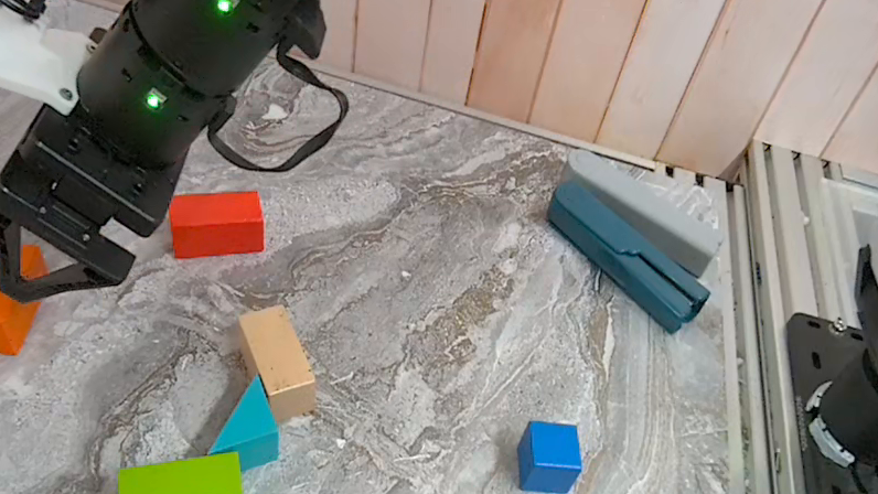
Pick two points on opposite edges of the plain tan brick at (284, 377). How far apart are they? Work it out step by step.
Actual span ≈ 6.7 cm
Opposite edges: (255, 310), (301, 415)
Apparent span = √((301 − 255)² + (415 − 310)²) = 115 px
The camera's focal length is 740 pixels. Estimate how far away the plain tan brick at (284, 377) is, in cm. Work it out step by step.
Depth = focal length × actual span / apparent span = 740 × 6.7 / 115 = 43.1 cm
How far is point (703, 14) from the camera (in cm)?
64.8
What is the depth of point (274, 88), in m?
0.633
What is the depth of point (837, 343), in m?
0.560
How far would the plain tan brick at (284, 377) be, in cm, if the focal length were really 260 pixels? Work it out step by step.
Depth = focal length × actual span / apparent span = 260 × 6.7 / 115 = 15.1 cm
